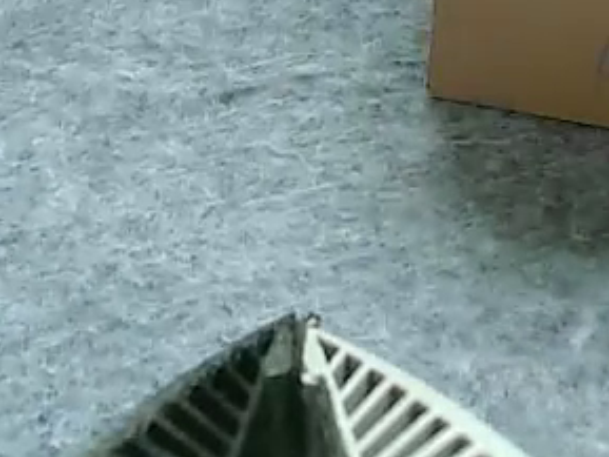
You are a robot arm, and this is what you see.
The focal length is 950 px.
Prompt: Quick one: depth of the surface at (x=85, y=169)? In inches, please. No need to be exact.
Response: Approx. 8 inches.

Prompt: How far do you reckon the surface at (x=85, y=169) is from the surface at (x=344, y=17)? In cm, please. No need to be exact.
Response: Approx. 7 centimeters.

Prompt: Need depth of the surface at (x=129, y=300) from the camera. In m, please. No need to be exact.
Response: Approx. 0.19 meters.

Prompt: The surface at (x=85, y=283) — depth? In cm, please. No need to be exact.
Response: Approx. 19 centimeters.

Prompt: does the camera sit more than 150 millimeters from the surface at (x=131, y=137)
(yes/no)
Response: Yes.

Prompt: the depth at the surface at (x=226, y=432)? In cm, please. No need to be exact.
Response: Approx. 11 centimeters.

